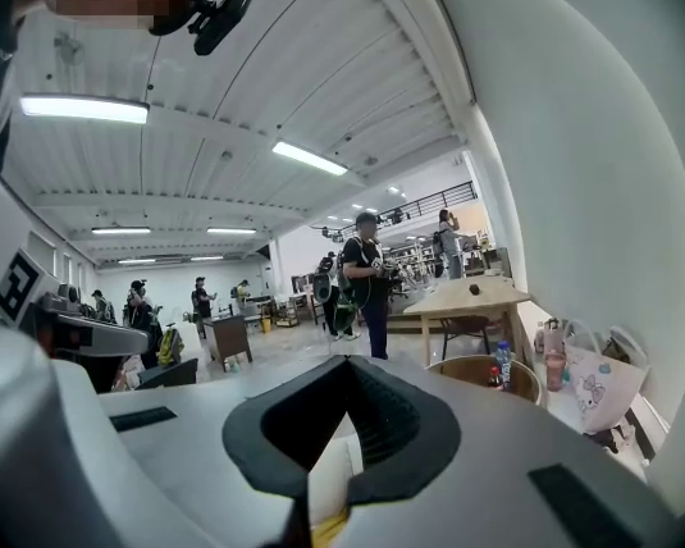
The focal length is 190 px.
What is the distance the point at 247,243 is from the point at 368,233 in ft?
14.162

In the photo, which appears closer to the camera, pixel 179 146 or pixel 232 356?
pixel 179 146

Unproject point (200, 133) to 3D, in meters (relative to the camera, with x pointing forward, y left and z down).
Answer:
(1.474, 1.499, -1.436)

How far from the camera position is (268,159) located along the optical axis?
2353 mm

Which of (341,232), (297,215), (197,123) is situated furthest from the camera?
(341,232)

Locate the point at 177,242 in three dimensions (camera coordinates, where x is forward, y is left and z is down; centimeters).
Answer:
(434.3, 450.2, -79.2)

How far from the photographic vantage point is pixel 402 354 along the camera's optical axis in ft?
7.078

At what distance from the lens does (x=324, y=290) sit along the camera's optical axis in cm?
274.6

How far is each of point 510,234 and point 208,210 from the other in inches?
181.46

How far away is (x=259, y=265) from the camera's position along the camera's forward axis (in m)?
5.302

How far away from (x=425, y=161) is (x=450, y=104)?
1.157m

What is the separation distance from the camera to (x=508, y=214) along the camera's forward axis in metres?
1.340

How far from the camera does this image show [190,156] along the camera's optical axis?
1.833 meters

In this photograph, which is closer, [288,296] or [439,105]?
[439,105]

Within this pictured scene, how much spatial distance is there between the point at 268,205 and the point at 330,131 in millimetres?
2362

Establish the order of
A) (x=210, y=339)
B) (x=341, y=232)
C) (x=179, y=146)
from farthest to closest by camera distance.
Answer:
1. (x=341, y=232)
2. (x=210, y=339)
3. (x=179, y=146)

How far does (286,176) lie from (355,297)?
2.401m

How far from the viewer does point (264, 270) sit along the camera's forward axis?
532.5cm

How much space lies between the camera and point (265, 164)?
2465 millimetres

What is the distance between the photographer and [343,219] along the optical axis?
4898mm

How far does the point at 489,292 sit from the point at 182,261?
261.10 inches

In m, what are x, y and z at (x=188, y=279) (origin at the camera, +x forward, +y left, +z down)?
(4.813, 4.444, 0.219)
